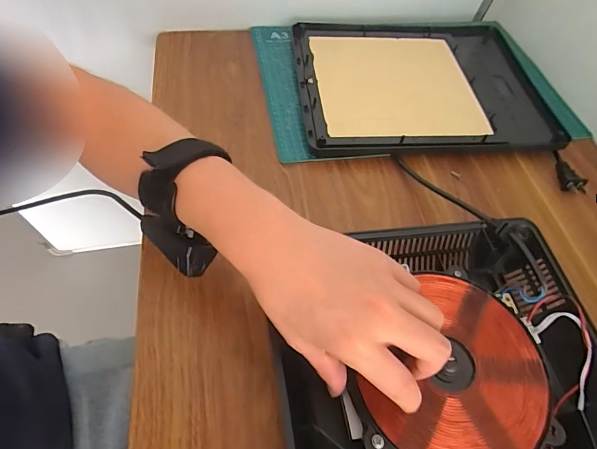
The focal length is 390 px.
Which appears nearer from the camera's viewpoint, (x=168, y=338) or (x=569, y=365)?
(x=168, y=338)

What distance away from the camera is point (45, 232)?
109.1cm

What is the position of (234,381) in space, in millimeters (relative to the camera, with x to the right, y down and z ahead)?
(-54, 132, 329)

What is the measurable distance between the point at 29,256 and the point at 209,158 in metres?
1.10

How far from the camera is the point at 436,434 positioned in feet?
0.91

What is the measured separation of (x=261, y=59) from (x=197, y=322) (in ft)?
1.35

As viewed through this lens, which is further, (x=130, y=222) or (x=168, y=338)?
(x=130, y=222)

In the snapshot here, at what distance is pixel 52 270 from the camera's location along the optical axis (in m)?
1.14

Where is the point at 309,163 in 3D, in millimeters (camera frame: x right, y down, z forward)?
(14, -74, 475)

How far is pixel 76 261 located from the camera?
3.854 feet

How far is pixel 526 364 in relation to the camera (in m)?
0.31

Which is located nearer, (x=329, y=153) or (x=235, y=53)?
(x=329, y=153)

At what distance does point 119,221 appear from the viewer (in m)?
1.11

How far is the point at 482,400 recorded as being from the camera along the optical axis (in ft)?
0.96

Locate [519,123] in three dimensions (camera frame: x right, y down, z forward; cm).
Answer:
(30.5, -13.9, 53.7)

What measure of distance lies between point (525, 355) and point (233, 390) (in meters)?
0.24

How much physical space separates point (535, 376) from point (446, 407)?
3.14 inches

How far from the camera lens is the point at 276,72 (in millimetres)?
566

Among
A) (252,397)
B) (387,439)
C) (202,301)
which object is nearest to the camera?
(387,439)

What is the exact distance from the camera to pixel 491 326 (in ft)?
1.07

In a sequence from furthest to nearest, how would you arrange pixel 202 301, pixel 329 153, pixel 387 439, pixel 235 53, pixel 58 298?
pixel 58 298, pixel 235 53, pixel 329 153, pixel 202 301, pixel 387 439

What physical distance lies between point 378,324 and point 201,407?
173 mm

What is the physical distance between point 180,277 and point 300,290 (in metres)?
0.18
